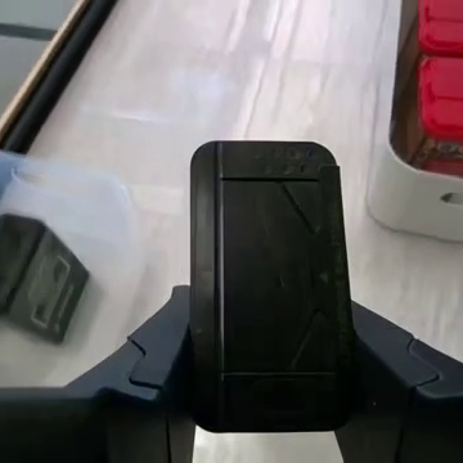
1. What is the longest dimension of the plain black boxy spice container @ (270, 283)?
54mm
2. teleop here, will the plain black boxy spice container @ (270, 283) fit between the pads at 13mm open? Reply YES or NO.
NO
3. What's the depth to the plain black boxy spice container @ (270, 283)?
76mm
